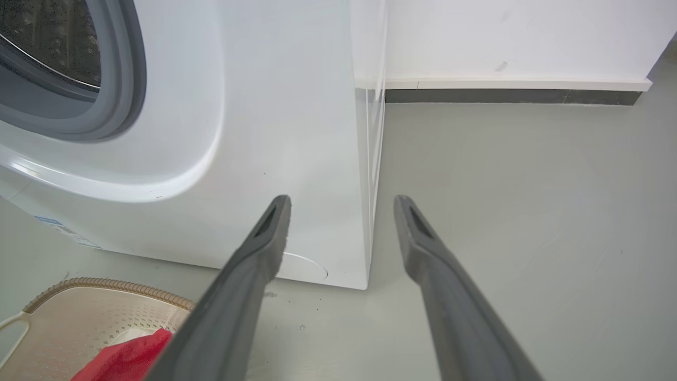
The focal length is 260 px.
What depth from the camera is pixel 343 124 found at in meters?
0.17

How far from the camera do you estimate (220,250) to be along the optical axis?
0.40m

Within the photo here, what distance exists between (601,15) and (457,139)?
0.40 m

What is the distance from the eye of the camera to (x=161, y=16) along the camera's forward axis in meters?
0.16

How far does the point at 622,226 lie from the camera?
0.46m

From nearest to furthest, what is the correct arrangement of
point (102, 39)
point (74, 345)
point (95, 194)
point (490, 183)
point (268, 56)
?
1. point (268, 56)
2. point (102, 39)
3. point (95, 194)
4. point (74, 345)
5. point (490, 183)

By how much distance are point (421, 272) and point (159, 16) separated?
0.688 feet

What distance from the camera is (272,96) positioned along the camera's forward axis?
166 millimetres

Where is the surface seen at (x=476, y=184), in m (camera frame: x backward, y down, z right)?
(-0.568, -0.013, 0.301)

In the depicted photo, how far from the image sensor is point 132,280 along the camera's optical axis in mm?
503

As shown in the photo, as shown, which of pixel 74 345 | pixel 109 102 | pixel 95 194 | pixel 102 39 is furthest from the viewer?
pixel 74 345

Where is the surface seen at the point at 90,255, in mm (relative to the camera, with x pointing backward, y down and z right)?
(-555, 145, -548)

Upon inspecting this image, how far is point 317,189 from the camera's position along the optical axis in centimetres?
23.6

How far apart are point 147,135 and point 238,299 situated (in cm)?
25.6

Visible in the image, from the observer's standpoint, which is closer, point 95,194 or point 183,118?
point 183,118

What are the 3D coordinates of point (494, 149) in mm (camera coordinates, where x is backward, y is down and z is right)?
(-630, -101, 380)

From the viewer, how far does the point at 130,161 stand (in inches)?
11.21

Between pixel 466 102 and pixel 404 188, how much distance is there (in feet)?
1.25

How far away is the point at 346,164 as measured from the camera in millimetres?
205

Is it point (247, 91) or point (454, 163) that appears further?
point (454, 163)

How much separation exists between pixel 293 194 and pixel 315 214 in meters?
0.04

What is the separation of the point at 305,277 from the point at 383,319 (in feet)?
0.47

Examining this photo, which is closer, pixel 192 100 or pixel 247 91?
pixel 247 91
